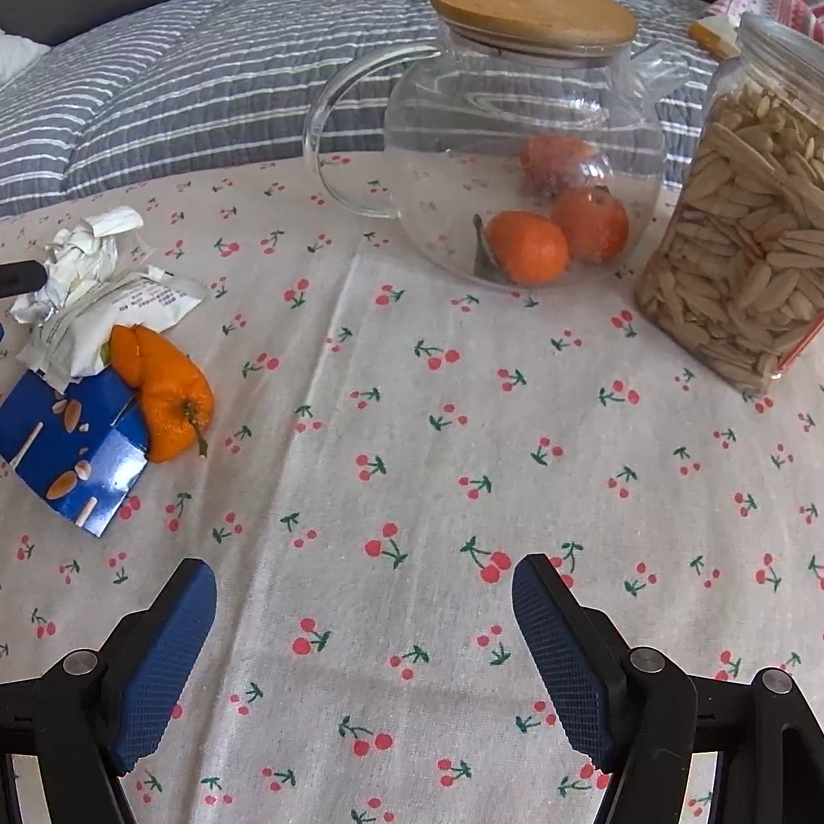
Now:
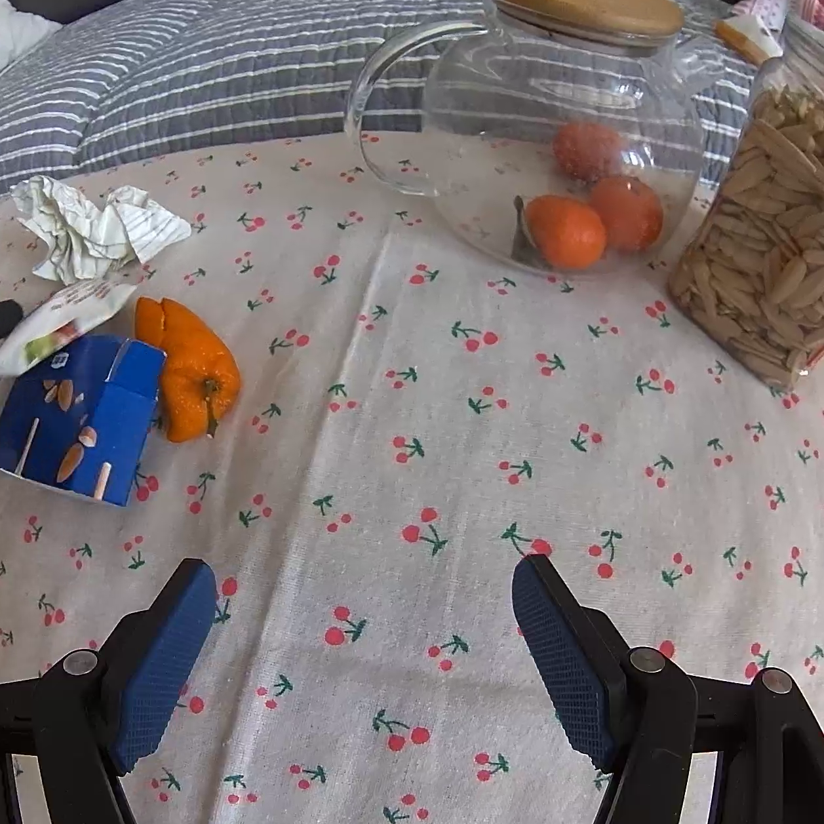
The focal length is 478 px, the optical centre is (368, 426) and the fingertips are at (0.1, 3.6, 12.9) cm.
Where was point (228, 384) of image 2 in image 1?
[204, 406]
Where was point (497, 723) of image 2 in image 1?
[459, 730]
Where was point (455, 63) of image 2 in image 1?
[415, 84]
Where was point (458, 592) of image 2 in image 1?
[418, 604]
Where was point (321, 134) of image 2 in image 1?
[294, 157]
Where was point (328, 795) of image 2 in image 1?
[298, 797]
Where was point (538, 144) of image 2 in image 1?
[504, 158]
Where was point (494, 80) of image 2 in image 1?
[452, 99]
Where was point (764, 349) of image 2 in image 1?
[733, 354]
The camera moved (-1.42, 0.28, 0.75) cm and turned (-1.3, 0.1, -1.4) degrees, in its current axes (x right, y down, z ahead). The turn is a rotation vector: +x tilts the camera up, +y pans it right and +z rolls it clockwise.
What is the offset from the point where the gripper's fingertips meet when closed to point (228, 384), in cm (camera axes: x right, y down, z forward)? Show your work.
Same point in image 1: (204, 406)
Lens distortion: too large to triangulate
Estimated depth: about 19.0 cm
Right of the camera: about -5.8 cm
Down from the camera: about -1.7 cm
From the fingertips = (right, down, depth) - fingertips = (-5.8, -1.7, 19.0) - (0.1, 3.6, 12.9) = (-5.9, -5.3, 6.1) cm
Between the fingers? no
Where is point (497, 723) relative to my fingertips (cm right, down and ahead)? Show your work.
Same point in image 1: (459, 730)
Lens distortion: too large to triangulate
Estimated depth: about 12.9 cm
Right of the camera: about 4.2 cm
Down from the camera: about 9.6 cm
From the fingertips = (right, down, depth) - fingertips = (4.2, 9.6, 12.9) - (0.1, 3.6, 12.9) = (4.1, 6.0, 0.0) cm
Between the fingers? no
